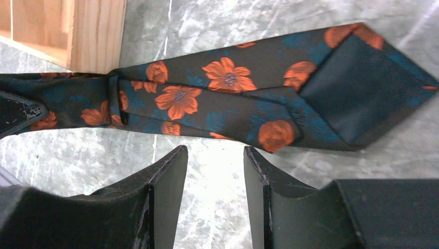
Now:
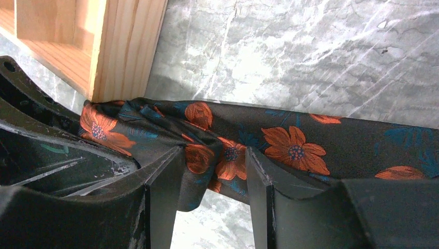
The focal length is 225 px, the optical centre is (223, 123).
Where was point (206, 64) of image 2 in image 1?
[160, 32]
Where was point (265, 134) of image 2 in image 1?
[206, 71]
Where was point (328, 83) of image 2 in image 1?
[242, 19]
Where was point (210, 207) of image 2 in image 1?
hidden
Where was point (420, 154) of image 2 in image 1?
[306, 48]
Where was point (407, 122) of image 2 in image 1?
[297, 31]
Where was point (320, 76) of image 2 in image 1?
[236, 16]
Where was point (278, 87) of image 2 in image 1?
[210, 34]
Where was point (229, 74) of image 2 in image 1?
[176, 35]
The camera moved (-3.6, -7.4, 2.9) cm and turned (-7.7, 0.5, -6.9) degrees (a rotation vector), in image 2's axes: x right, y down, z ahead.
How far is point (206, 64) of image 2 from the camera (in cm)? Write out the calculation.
Match in image 1: (160, 32)
Lens distortion: small
With the camera's turn undone = (160, 32) rotated by (7.7, -0.5, 6.9) degrees = (168, -13)
Shift in y = -13 - 64 = -77 px
Pixels from centre = -13 - 123 = -136 px
Depth = (focal length * move down - pixels from centre * move ahead) / shift = (225 * (-7.4) - (-136) * 2.9) / (-77) = (-1665 - (-394.4)) / (-77) = -1270.6 / (-77) = 16.5 cm
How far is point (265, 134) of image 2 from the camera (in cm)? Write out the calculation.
Match in image 1: (206, 71)
Lens distortion: small
With the camera's turn undone = (206, 71) rotated by (7.7, -0.5, 6.9) degrees = (212, 36)
Shift in y = 36 - 134 = -98 px
Pixels from centre = 36 - 123 = -87 px
Depth = (focal length * move down - pixels from centre * move ahead) / shift = (225 * (-7.4) - (-87) * 2.9) / (-98) = (-1665 - (-252.3)) / (-98) = -1412.7 / (-98) = 14.4 cm
